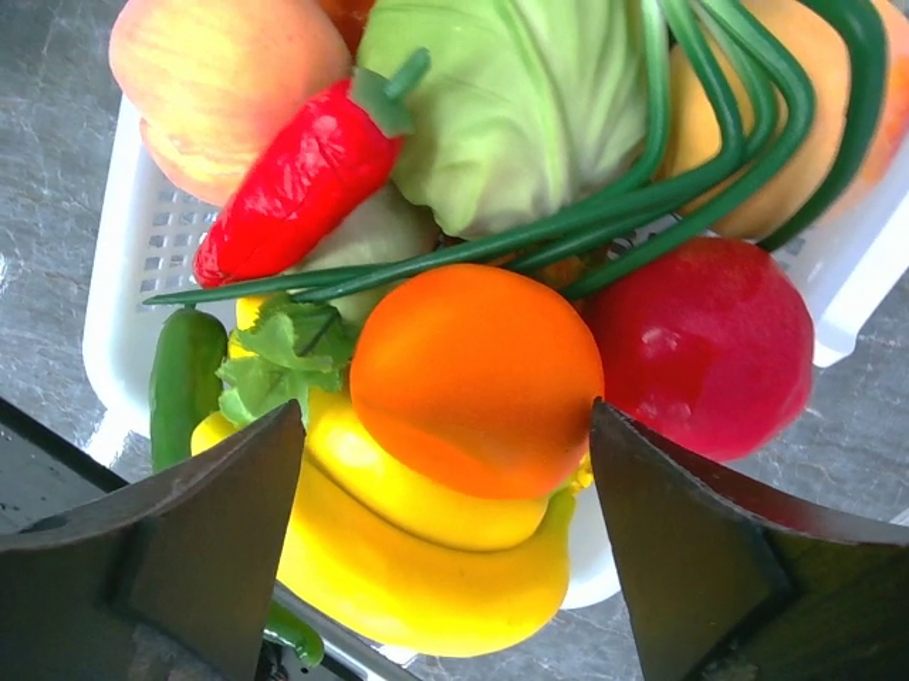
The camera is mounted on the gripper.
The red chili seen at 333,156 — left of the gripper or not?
yep
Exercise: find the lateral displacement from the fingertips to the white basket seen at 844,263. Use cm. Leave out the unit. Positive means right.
13.9
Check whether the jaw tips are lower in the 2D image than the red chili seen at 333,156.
yep
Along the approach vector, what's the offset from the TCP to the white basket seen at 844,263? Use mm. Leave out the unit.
63
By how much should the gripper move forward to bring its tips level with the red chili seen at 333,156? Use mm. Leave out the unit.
55
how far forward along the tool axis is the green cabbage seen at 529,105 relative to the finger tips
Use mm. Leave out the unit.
69
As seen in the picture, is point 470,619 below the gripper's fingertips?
yep
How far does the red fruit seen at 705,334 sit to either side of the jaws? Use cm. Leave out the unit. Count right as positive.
7.3
